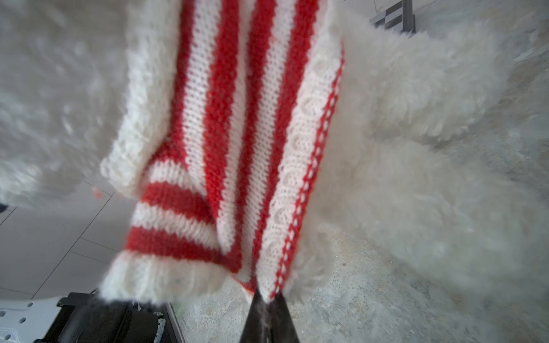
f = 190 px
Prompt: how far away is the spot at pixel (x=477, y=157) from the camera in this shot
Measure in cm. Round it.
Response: Roughly 19 cm

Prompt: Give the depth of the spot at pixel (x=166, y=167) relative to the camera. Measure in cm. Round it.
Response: Roughly 7 cm

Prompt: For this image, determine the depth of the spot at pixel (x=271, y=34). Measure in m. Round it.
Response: Roughly 0.07 m

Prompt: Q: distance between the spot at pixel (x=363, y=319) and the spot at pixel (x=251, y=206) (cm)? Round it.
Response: Roughly 19 cm

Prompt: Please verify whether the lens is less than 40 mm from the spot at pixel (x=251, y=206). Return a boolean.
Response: False

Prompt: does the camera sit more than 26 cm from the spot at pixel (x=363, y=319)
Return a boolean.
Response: False

